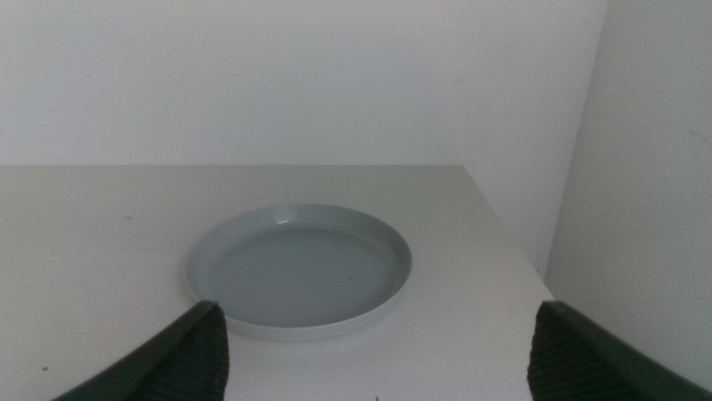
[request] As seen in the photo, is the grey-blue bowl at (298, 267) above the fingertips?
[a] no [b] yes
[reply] b
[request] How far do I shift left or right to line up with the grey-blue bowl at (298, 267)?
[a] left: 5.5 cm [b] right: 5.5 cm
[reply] a
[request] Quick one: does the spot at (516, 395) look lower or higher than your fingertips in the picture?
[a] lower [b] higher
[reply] a
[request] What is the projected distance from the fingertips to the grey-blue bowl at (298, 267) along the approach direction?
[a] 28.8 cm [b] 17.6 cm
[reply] a
